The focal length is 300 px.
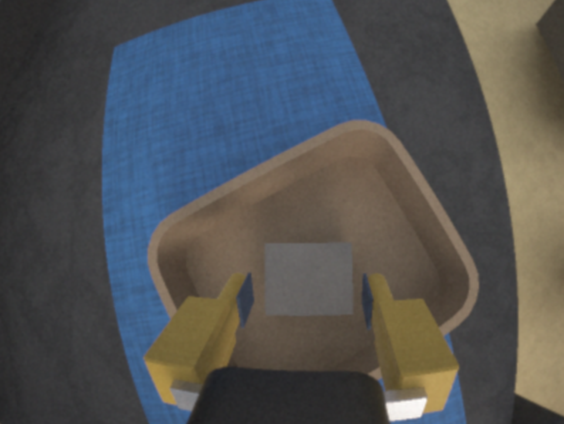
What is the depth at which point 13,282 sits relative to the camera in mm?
254

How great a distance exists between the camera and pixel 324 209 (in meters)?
0.233

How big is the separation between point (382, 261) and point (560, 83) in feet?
6.612

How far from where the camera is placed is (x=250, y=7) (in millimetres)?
292

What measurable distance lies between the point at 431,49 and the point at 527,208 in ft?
3.980

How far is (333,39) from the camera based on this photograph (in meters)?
0.271

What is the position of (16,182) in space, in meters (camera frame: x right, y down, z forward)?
(-0.349, -0.030, 0.280)

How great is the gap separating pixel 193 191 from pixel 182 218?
0.210 feet

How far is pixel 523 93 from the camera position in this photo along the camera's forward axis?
112.5 centimetres

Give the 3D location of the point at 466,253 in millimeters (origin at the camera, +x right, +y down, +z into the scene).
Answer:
(120, 29, 167)

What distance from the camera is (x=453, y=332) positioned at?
0.674ft

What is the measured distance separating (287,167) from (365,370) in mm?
144

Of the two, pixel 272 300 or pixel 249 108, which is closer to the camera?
pixel 272 300

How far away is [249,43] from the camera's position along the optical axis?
10.97 inches

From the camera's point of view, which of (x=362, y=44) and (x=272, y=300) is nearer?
(x=272, y=300)

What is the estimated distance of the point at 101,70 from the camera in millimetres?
297

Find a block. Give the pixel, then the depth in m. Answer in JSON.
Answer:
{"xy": [308, 279], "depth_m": 0.194}

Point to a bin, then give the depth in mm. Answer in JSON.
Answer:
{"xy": [318, 205], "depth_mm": 234}
